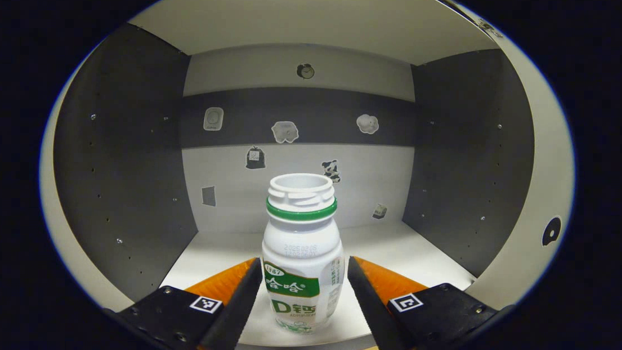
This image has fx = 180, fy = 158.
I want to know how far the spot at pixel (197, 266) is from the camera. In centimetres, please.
21.9 cm
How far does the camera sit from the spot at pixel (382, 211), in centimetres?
39.1 cm
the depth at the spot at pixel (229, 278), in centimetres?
9.8 cm
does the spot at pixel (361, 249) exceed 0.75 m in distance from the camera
nope
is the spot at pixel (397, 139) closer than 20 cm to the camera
nope
